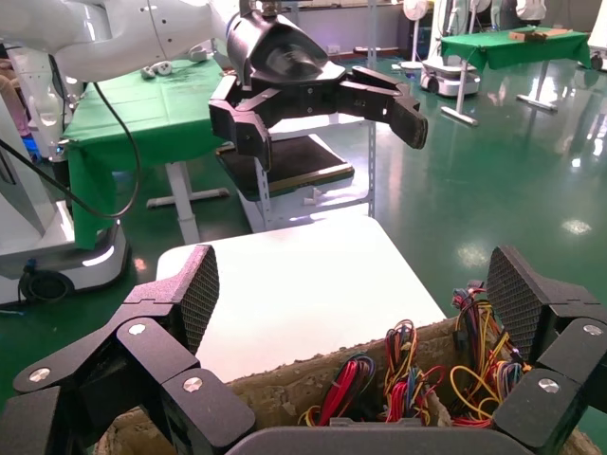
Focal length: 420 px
1. Range to pixel 15,185? In cm, please.
176 cm, roughly.
2. How far apart are pixel 95,63 and pixel 477,233 in real space, point to point? In cm, please.
I get 190 cm.
3. How far from the camera would you say pixel 402,224 is? In cm, please.
Somewhere near 216 cm.
4. Please verify whether the lens is less than 80 cm from pixel 95,63. Write 1 for yes and 0 for no.
1
5. Pixel 477,233: less than 100 cm from camera? Write 1 for yes and 0 for no.
0
